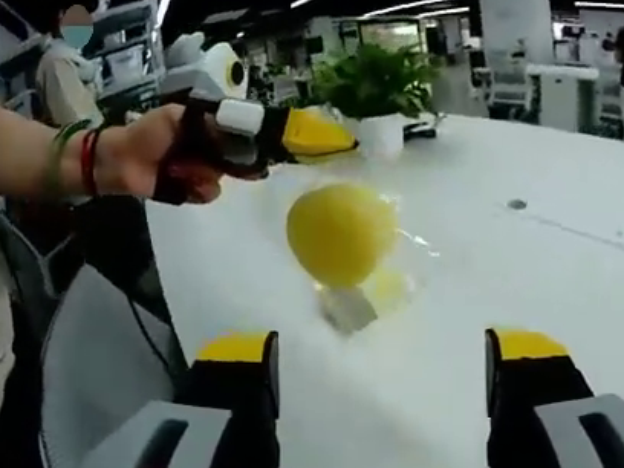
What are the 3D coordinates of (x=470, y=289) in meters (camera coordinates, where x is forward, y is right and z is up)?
(0.390, 0.206, -0.080)

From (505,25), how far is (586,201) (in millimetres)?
5139

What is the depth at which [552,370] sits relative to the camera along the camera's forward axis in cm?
6.5

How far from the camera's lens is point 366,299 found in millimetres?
384

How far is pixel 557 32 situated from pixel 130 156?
20.428 ft

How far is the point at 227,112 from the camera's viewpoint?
20.7 centimetres

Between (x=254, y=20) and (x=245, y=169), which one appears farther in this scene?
(x=254, y=20)

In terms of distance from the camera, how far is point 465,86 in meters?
4.154

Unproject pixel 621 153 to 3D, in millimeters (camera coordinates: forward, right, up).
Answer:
(564, 846, 198)

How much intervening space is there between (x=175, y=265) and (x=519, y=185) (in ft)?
2.431

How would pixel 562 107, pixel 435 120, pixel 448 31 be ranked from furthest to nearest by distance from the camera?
pixel 448 31 > pixel 562 107 > pixel 435 120

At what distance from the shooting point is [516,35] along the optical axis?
3592 millimetres

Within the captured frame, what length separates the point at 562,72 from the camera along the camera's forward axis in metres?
2.007

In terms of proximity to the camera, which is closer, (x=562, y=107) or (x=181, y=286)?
(x=181, y=286)

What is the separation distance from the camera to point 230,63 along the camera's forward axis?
255 mm

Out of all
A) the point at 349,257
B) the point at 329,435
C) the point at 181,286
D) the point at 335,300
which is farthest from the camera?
the point at 181,286

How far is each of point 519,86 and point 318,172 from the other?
2.833 metres

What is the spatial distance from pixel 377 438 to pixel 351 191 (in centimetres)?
23.1

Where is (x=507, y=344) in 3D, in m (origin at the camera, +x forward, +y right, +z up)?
(0.084, 0.059, -0.037)

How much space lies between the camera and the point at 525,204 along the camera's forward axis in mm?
517

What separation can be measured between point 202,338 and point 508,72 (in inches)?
136.40

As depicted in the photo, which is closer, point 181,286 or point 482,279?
point 482,279

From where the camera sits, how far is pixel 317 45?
519.2 centimetres
